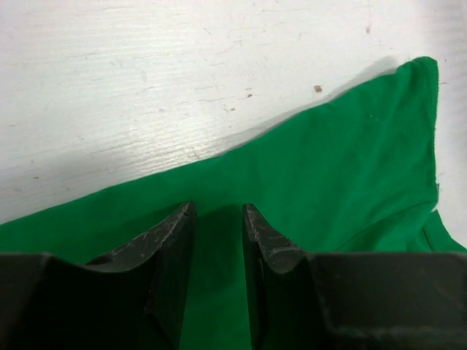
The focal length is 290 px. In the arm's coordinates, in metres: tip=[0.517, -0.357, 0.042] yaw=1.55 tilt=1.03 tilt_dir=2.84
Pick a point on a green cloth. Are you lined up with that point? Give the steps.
Green cloth: at (339, 178)
Going straight down, the gripper lands at: (208, 209)
Error right in the picture ≈ 0.095 m
Error up in the picture ≈ 0.020 m
Picture right, in the arm's axes = (cos(yaw), sin(yaw)) = (cos(1.55), sin(1.55)) = (0.021, 1.000)
Picture up, in the arm's axes = (-sin(yaw), cos(yaw)) = (-1.000, 0.021)
Move = error right × picture right + error up × picture up = 0.095 × (0.021, 1.000) + 0.020 × (-1.000, 0.021) = (-0.018, 0.095) m
Goal = tip + move = (0.517, -0.357) + (-0.018, 0.095) = (0.499, -0.262) m
Distance to move = √((-0.018)² + 0.095²) = 0.097 m
Lined up (within 0.02 m)? 0.097 ≥ 0.02, so no
